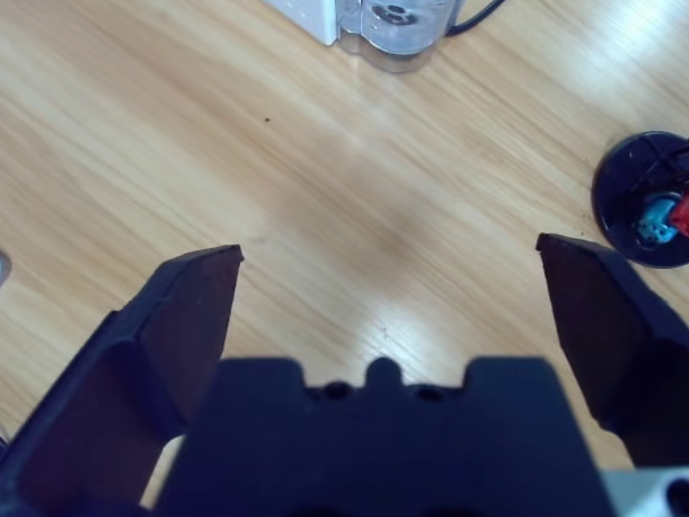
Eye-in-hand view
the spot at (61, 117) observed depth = 30.9 centimeters.
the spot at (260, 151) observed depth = 30.5 centimeters.
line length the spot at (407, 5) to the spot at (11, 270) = 33.0 centimeters.
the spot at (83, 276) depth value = 30.0 centimeters.
